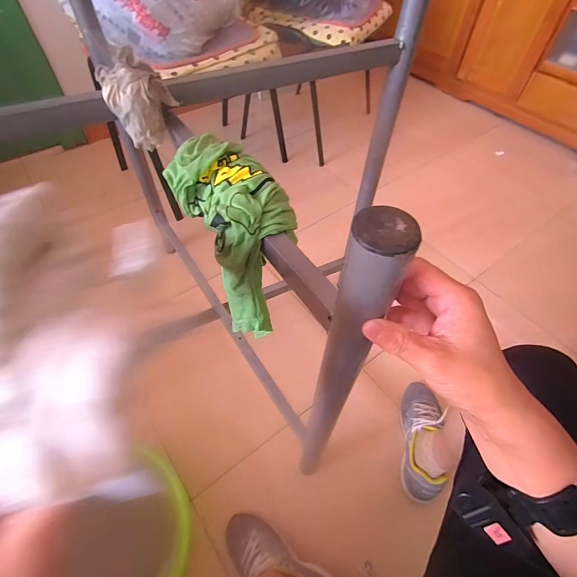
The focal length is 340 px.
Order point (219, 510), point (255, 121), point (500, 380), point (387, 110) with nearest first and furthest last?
point (500, 380) < point (387, 110) < point (219, 510) < point (255, 121)

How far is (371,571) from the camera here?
0.66 metres

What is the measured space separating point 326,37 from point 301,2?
134 mm

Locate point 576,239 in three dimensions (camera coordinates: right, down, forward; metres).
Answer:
(1.071, -0.183, 1.273)

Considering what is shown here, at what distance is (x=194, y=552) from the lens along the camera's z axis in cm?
68.1

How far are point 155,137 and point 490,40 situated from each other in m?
1.89

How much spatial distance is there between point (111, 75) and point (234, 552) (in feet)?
2.62

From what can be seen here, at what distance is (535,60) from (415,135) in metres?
0.56

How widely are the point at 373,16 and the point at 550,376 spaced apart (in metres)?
1.31

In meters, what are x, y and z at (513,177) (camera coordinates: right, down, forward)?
(0.937, -0.462, 1.423)

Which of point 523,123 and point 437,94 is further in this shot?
point 437,94

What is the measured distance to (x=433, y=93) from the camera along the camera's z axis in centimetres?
187.8

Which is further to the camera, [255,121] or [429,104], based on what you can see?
[429,104]

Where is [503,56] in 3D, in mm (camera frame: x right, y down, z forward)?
(999, -1077, 1589)

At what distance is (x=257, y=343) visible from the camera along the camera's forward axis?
85.6cm

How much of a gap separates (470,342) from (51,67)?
1715mm

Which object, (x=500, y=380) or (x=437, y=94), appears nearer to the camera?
(x=500, y=380)

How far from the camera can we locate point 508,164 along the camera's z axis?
1.48 m

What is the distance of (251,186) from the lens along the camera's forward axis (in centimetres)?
32.9

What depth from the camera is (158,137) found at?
43.4 cm

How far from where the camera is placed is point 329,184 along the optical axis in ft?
4.64

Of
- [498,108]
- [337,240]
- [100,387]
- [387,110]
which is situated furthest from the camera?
[498,108]

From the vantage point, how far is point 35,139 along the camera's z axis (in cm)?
143.0
